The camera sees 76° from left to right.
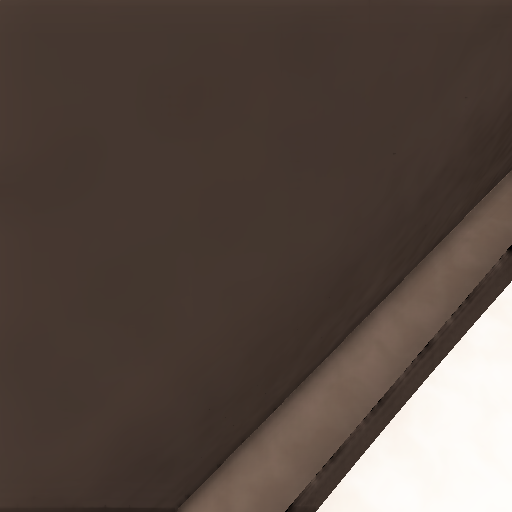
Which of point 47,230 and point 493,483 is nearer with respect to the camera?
point 47,230

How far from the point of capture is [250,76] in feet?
0.317

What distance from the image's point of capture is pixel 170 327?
144 mm

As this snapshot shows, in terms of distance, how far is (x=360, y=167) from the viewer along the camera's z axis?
7.11 inches

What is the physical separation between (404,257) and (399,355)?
0.134m

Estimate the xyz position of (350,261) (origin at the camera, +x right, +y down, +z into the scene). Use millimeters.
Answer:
(77, 5, 267)

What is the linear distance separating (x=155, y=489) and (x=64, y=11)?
315 millimetres

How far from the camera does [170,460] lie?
249mm

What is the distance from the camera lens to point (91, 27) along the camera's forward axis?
0.064 meters

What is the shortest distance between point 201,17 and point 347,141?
0.096 m

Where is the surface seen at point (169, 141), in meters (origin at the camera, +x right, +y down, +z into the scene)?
(-0.024, -0.032, 0.091)

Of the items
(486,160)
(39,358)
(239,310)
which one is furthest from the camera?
(486,160)

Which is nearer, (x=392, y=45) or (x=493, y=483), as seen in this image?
(x=392, y=45)

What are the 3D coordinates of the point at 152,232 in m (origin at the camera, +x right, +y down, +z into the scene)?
(-0.034, -0.008, 0.106)

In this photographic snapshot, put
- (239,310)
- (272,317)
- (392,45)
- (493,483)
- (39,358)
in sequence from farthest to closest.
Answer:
(493,483), (272,317), (239,310), (392,45), (39,358)

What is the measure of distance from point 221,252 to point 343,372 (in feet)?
1.165

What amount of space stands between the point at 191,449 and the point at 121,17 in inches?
11.47

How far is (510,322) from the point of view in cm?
44.7

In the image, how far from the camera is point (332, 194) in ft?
0.579

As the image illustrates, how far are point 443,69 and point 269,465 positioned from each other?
407 millimetres

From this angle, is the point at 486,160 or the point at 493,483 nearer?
the point at 493,483

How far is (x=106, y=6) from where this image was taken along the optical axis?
64 mm

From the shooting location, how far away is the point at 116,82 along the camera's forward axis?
0.073 m
